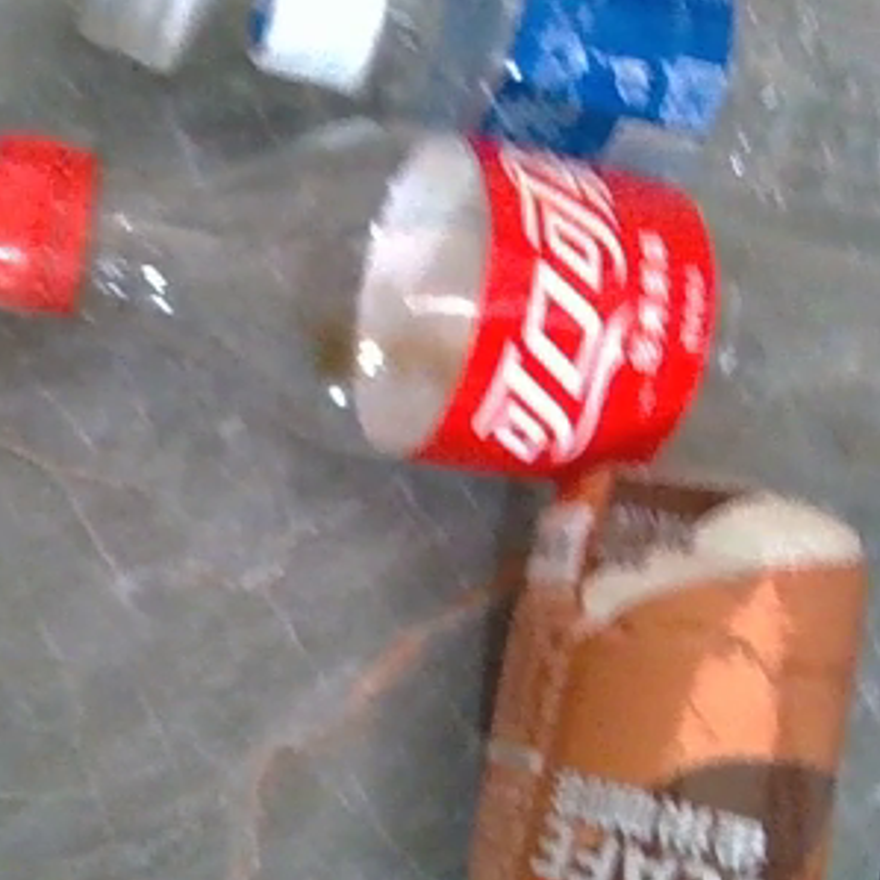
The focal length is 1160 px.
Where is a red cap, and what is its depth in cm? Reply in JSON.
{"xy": [39, 181], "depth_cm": 18.9}
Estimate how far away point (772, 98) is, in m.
0.235
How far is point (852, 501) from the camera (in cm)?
28.1
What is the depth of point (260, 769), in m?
0.217
